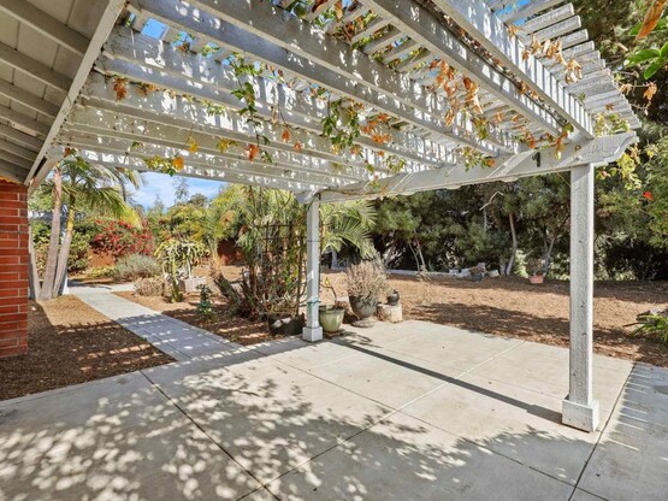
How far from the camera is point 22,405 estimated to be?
3.39 meters

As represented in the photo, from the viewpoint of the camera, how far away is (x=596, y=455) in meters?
2.56

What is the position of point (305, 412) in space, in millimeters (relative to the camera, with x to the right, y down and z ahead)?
(-260, 1481, 3240)

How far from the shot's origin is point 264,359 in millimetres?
4730

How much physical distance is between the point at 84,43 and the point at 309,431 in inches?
115

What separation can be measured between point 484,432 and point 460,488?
2.52 feet

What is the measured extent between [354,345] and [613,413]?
320 centimetres

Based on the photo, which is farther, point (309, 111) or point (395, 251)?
point (395, 251)

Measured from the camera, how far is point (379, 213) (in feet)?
49.4

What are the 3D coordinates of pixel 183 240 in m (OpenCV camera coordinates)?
(-4.60, -0.31, 11.01)

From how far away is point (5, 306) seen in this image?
4.65 meters

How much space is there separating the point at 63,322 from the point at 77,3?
22.8 feet

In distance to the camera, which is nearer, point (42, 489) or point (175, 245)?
point (42, 489)

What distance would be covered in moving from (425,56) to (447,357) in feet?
12.7

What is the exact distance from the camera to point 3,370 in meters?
4.21

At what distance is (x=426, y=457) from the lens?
2.56m

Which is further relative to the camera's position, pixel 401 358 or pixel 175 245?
pixel 175 245

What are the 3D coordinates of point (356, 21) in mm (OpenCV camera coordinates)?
(131, -1289, 1987)

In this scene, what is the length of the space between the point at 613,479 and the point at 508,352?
9.07ft

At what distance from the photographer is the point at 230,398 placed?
3.53 meters

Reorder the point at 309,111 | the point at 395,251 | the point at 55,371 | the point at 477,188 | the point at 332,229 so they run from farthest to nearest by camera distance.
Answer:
the point at 395,251 → the point at 477,188 → the point at 332,229 → the point at 55,371 → the point at 309,111

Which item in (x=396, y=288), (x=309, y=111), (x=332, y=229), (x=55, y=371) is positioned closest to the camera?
(x=309, y=111)

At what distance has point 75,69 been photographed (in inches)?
81.4
